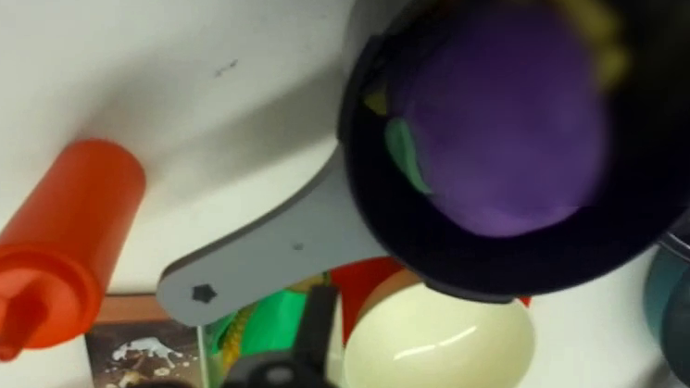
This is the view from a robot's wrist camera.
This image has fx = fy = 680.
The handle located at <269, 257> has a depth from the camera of eight inches.
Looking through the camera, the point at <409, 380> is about twelve inches away.
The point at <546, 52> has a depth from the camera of eight inches.
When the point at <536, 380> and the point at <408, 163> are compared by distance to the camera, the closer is the point at <408, 163>.
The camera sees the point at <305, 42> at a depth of ten inches.
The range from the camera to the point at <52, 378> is thirteen inches.
